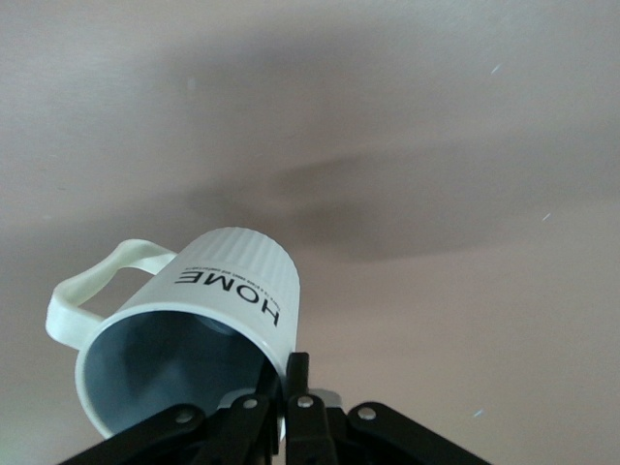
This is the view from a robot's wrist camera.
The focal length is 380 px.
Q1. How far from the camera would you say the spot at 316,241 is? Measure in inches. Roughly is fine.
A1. 12

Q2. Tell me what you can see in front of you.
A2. A white mug with a grey-blue inside and the word HOME printed on it is tilted with its opening facing me. My black gripper fingers are together at its rim. Behind it is a plain, greyish-beige surface with soft shadows and a few small pale marks.

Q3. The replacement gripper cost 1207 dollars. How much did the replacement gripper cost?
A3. 1207 dollars

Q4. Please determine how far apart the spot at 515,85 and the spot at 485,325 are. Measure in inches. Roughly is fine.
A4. 8

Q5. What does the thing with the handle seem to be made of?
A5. Glazed ceramic

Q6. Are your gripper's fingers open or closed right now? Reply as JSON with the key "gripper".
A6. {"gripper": "closed"}

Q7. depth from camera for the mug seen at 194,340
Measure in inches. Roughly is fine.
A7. 9

